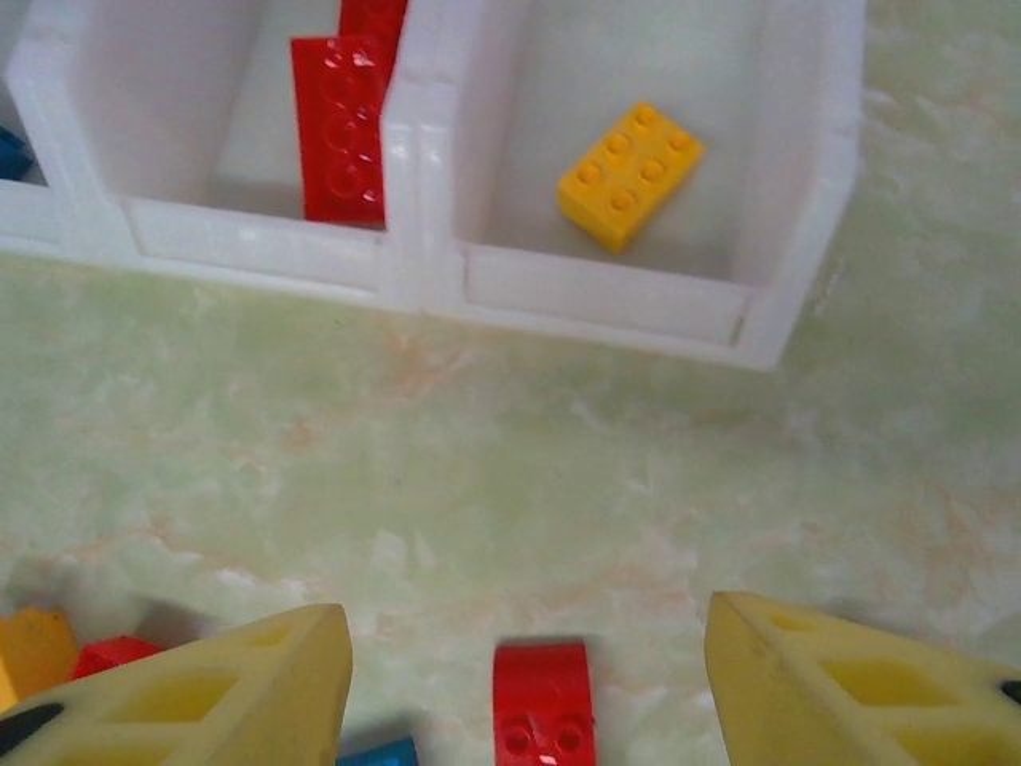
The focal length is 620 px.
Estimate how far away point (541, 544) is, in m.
0.226
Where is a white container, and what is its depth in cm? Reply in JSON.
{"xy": [760, 75], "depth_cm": 24.9}
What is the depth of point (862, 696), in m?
0.071
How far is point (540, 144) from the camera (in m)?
0.256
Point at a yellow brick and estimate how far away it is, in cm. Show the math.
Position in the image: (632, 168)
Opposite edges: (580, 226), (673, 122)
Size in the image = √((673 - 580)² + (226 - 122)²) = 140 px
True size ≈ 5.1 cm
Depth = focal length · true size / size in the image = 620 · 5.1 / 140 = 22.6 cm
